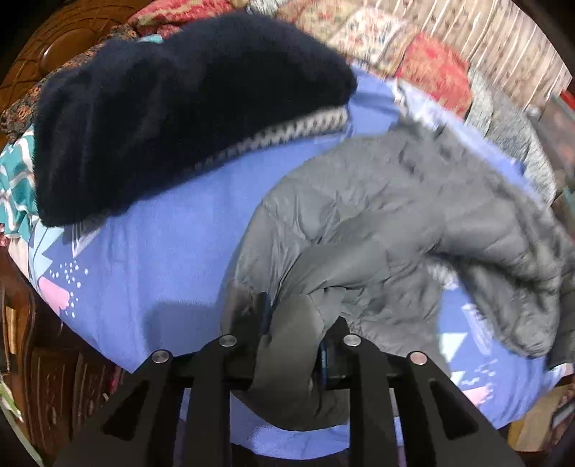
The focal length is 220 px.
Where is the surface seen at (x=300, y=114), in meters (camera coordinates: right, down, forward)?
(0.018, -0.176, 0.263)

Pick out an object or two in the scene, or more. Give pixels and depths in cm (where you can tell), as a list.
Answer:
- grey padded jacket (388, 223)
- dark navy knitted garment (172, 107): 17.6 cm
- red patterned quilt (431, 68)
- blue patterned bed sheet (161, 259): 20.0 cm

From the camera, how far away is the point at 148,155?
0.187 metres

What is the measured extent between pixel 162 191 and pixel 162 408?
24.9cm

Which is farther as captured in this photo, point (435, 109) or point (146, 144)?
point (435, 109)

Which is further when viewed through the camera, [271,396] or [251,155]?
[251,155]

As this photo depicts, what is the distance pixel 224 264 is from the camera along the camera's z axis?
0.206m

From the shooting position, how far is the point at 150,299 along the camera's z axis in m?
0.180

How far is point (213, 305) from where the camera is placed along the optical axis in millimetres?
187

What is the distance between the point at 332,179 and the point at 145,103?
21.5cm

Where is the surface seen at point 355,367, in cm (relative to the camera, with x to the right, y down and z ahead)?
(2.3, 4.2, 6.5)

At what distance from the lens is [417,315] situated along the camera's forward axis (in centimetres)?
18.2

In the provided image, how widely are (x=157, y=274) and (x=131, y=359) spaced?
94mm

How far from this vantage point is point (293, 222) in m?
0.180

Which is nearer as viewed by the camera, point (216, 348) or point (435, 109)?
point (216, 348)

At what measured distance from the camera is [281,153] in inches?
10.95

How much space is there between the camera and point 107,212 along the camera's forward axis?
7.83 inches

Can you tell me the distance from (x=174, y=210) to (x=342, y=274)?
0.636 ft
